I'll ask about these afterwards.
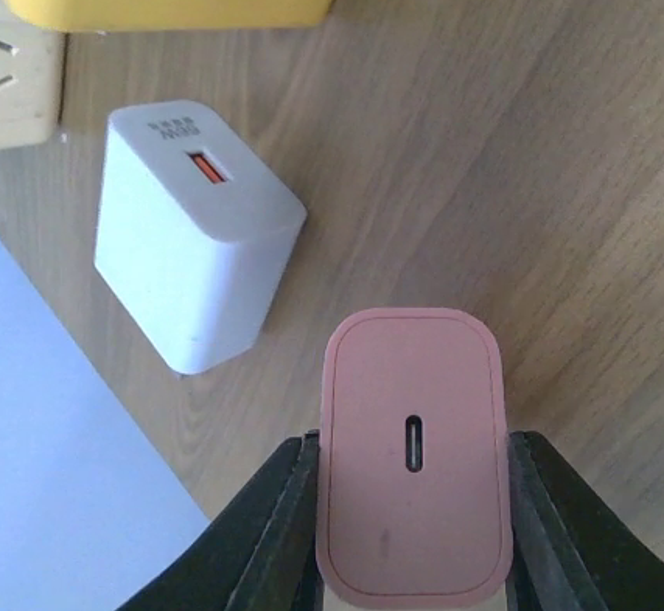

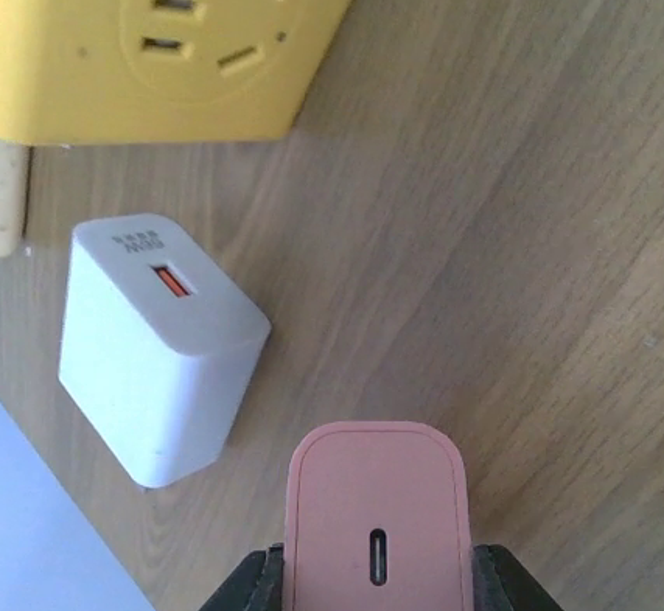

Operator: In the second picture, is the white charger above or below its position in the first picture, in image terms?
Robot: below
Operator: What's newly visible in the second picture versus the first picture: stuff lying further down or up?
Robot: up
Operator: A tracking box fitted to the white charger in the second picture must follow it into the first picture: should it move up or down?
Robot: up
